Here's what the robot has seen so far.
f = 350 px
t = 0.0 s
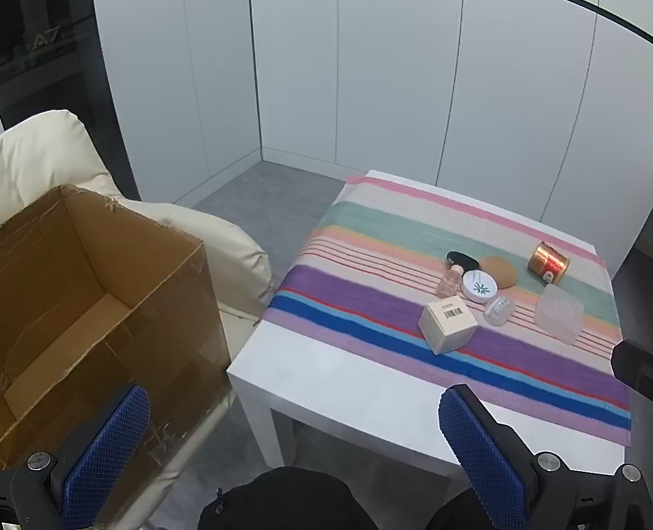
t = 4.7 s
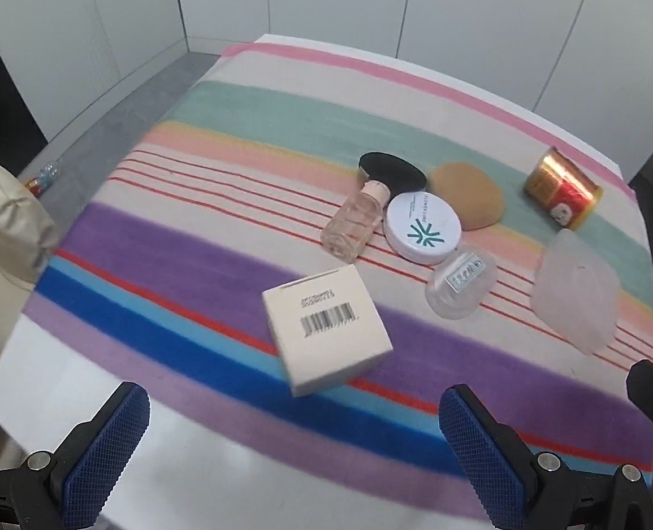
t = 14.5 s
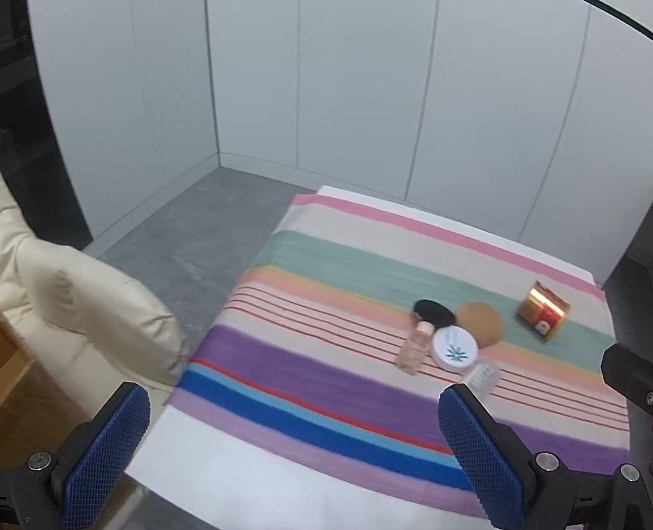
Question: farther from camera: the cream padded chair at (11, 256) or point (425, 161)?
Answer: Point (425, 161).

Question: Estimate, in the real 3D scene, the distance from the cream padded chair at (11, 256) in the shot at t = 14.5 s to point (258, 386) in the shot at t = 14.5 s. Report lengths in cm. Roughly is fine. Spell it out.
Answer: Forty-four centimetres.

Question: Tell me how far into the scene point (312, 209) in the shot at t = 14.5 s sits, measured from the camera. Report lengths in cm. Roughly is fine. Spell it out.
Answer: Fifty-seven centimetres.

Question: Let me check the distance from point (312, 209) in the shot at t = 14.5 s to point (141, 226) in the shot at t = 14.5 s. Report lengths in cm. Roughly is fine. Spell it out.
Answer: Ninety-eight centimetres.

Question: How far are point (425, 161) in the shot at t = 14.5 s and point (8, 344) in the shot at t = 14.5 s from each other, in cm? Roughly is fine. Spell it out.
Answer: One hundred twenty-eight centimetres.

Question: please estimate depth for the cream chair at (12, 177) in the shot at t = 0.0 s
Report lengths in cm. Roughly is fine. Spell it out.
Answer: Forty-two centimetres.

